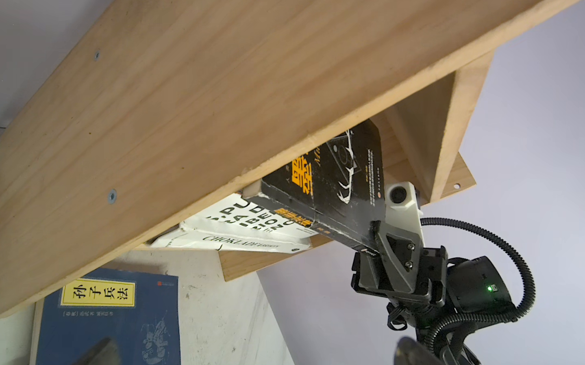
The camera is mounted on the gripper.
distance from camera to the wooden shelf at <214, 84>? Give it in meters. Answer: Maybe 0.163 meters.
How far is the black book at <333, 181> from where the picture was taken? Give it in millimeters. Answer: 243 millimeters or so.
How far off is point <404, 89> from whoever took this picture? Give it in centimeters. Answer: The depth is 12.4 centimeters.
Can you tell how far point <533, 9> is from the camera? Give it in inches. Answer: The camera is 4.3 inches from point <533, 9>.
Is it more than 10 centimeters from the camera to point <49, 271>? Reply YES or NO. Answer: YES
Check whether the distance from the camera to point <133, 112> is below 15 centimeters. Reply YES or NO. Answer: NO
